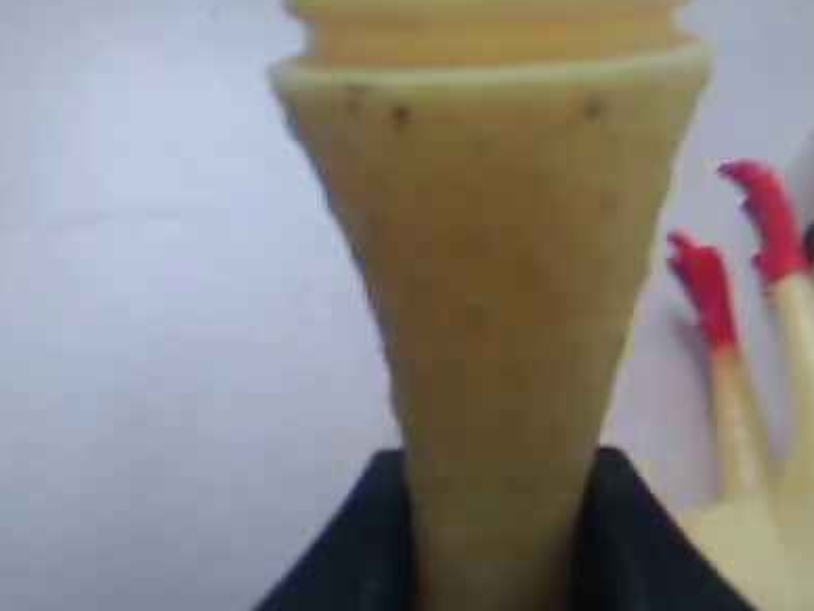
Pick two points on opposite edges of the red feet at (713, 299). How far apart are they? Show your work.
Physical size: about 4.5 cm
Opposite edges: (683, 234), (734, 343)
Size in pixels = sqrt((734 - 683)^2 + (343 - 234)^2) = 120 px
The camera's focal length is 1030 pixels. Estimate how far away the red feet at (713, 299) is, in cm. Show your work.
Depth = focal length * physical size / size in pixels = 1030 * 4.5 / 120 = 38.6 cm
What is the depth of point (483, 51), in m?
0.08
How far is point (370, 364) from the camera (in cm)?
35.0
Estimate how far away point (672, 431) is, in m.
0.36
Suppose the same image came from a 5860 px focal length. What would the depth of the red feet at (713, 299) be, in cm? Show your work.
Depth = focal length * physical size / size in pixels = 5860 * 4.5 / 120 = 219.8 cm
